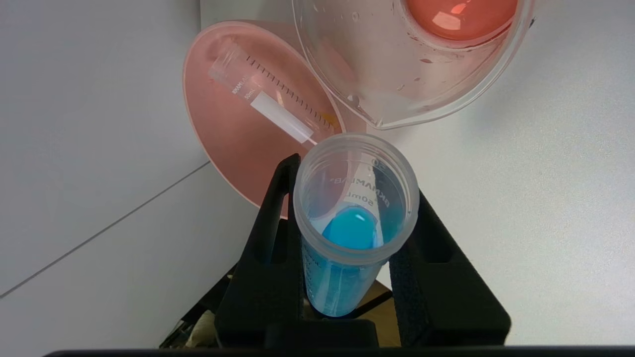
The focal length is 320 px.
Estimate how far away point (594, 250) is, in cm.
21.6
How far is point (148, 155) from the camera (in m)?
0.341
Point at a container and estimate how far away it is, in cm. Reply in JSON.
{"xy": [412, 65], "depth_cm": 16.6}
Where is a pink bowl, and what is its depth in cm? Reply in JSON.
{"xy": [233, 148], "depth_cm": 28.7}
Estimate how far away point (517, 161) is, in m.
0.214
